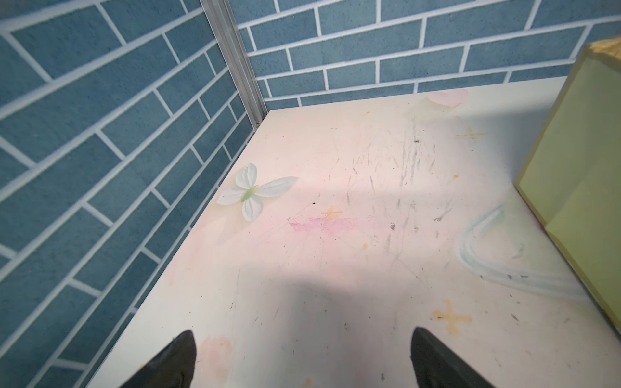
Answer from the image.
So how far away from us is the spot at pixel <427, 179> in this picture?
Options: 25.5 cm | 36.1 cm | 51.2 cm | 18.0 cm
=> 25.5 cm
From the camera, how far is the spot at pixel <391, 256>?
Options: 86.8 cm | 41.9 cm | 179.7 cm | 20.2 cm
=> 20.2 cm
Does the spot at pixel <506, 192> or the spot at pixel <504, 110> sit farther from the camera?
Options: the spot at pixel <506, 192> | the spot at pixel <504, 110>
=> the spot at pixel <504, 110>
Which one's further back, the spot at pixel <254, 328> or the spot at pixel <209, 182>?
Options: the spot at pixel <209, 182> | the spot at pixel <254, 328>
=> the spot at pixel <209, 182>
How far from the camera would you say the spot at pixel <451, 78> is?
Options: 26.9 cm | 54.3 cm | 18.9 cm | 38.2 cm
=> 38.2 cm
